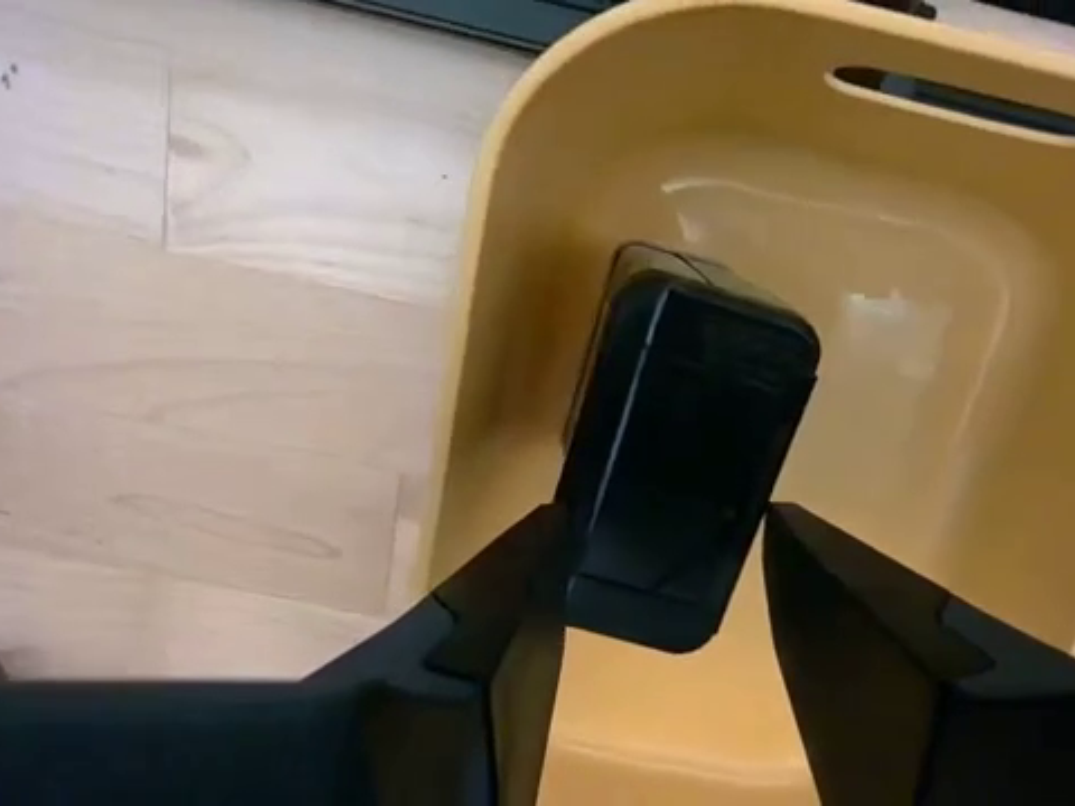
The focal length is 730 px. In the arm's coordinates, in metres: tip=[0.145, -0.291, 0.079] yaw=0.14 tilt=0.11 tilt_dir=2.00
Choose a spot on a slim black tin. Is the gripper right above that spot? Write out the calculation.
Slim black tin: at (686, 457)
Where the gripper would land: (666, 529)
Gap right in the picture ≈ 0.003 m
Gap up in the picture ≈ 0.012 m
Picture right, in the arm's axes = (cos(yaw), sin(yaw)) = (cos(0.14), sin(0.14)) = (0.990, 0.140)
Picture up, in the arm's axes = (-sin(yaw), cos(yaw)) = (-0.140, 0.990)
Move = gap right × picture right + gap up × picture up = 0.003 × (0.990, 0.140) + 0.012 × (-0.140, 0.990) = (0.001, 0.012) m
New position = tip + move = (0.145, -0.291) + (0.001, 0.012) = (0.146, -0.279) m
Length of the move = √(0.001² + 0.012²) = 0.012 m
Lined up (within 0.02 m)? 0.012 < 0.02, so yes
